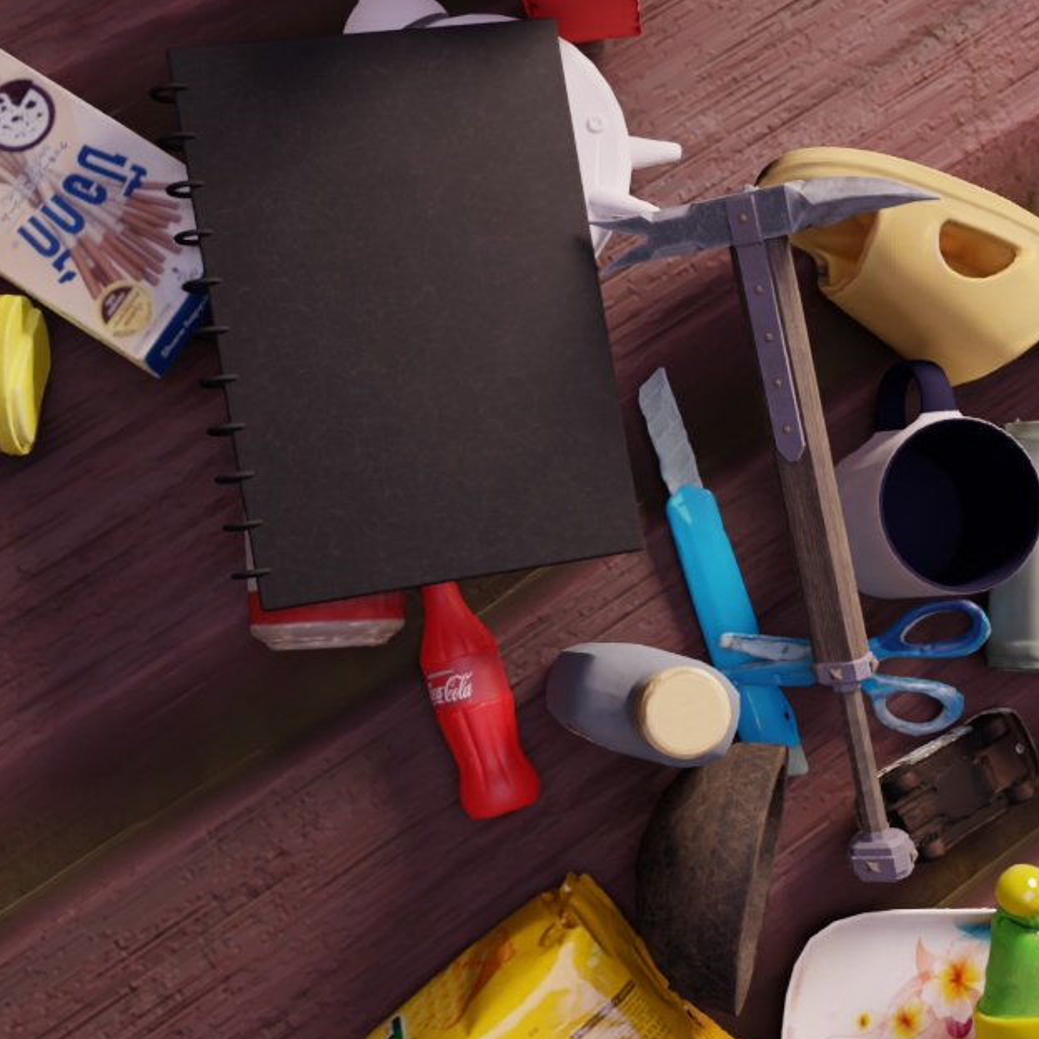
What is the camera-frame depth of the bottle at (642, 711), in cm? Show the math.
Edge pixels: (546, 677), (737, 726)
Real span across the view ≈ 8.5 cm
Apparent span = √((737 − 546)² + (726 − 677)²) = 197 px
Focal length ≈ 1530 px
Depth = focal length × real span ÷ apparent span = 1530 × 8.5 ÷ 197 = 66.0 cm
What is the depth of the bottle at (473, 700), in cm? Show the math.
Edge pixels: (439, 583), (506, 814)
Real span across the view ≈ 11.0 cm
Apparent span = √((506 − 439)² + (814 − 583)²) = 241 px
Depth = focal length × real span ÷ apparent span = 1530 × 11.0 ÷ 241 = 69.8 cm
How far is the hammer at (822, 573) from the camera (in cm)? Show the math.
Edge pixels: (875, 178), (858, 875)
Real span across the view ≈ 30.3 cm
Apparent span = √((875 − 858)² + (875 − 178)²) = 697 px
Depth = focal length × real span ÷ apparent span = 1530 × 30.3 ÷ 697 = 66.5 cm
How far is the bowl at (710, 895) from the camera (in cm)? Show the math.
Edge pixels: (744, 742), (705, 1010)
Real span across the view ≈ 12.2 cm
Apparent span = √((744 − 705)² + (1010 − 742)²) = 271 px
Depth = focal length × real span ÷ apparent span = 1530 × 12.2 ÷ 271 = 68.9 cm
